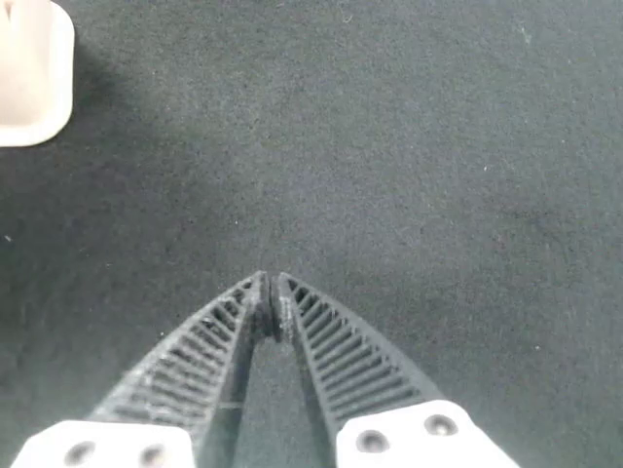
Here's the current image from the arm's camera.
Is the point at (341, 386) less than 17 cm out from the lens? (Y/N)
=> Y
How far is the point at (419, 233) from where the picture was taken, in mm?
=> 187 mm
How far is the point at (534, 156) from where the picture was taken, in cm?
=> 20.6 cm
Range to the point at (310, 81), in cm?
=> 20.0 cm
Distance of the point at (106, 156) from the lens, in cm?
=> 17.6 cm
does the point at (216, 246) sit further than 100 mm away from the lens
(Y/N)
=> Y
